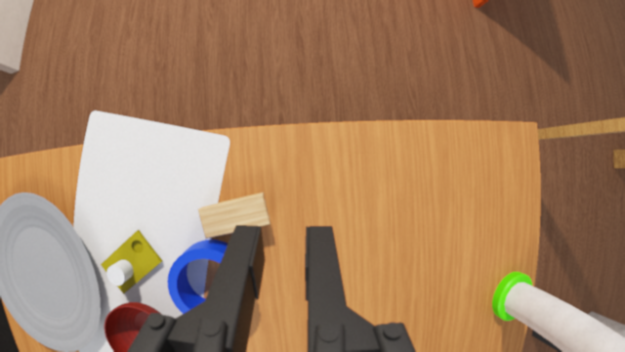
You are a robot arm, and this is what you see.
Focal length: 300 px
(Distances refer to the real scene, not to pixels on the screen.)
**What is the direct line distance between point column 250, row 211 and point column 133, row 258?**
7.3in

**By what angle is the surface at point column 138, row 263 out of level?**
0°

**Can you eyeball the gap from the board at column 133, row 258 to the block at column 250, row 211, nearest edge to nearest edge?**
3.2in

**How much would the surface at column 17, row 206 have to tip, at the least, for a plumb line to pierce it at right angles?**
19°

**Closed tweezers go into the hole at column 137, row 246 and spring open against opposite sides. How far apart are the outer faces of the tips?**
0.7in

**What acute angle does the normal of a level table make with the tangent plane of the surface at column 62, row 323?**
74°

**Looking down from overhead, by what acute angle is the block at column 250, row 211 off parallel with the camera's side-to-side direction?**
13°

